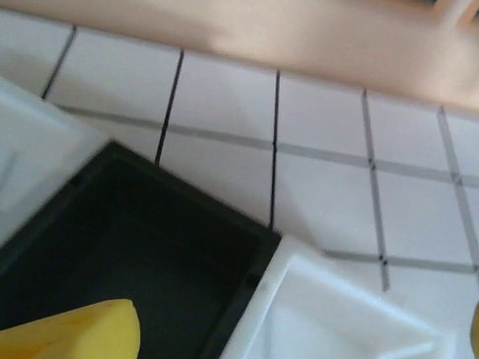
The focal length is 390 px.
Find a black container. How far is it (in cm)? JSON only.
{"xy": [127, 231], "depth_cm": 28.6}
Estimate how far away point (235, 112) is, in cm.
37.3
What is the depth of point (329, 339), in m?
0.29
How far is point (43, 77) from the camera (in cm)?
33.2
